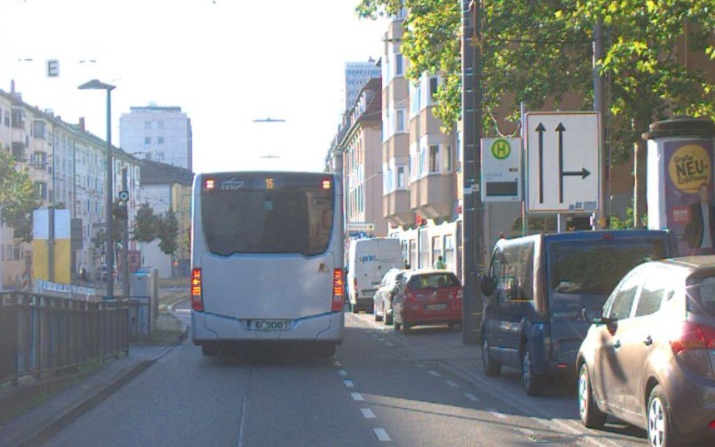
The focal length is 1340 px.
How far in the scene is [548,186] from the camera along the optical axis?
22.5 m

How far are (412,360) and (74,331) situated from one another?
24.6ft

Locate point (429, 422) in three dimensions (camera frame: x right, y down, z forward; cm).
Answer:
(75, 197, 1395)

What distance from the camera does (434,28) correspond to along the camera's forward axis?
37838mm

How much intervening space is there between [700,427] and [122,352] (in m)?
14.7

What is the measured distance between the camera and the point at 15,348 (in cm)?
1355

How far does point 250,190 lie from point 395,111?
4866cm

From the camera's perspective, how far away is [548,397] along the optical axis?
16344 millimetres

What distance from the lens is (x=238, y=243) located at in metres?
21.5

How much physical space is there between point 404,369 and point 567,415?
738 centimetres

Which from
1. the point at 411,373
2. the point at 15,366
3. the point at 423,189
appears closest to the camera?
the point at 15,366

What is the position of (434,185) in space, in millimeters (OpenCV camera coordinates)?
(3230, -1553, 57248)

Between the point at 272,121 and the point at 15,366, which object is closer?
the point at 15,366

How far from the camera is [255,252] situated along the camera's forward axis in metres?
21.6

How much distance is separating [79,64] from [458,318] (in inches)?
426

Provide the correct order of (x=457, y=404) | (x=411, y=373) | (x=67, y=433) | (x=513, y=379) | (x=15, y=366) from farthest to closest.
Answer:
(x=411, y=373) → (x=513, y=379) → (x=457, y=404) → (x=15, y=366) → (x=67, y=433)

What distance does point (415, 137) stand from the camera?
6108 centimetres

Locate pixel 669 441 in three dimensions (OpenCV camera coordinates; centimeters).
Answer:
(246, 164, 1065)

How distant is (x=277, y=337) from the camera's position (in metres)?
21.4

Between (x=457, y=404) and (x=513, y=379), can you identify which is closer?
(x=457, y=404)

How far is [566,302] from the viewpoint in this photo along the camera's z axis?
53.2 feet

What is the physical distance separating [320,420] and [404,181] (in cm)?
5557

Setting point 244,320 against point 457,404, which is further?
point 244,320
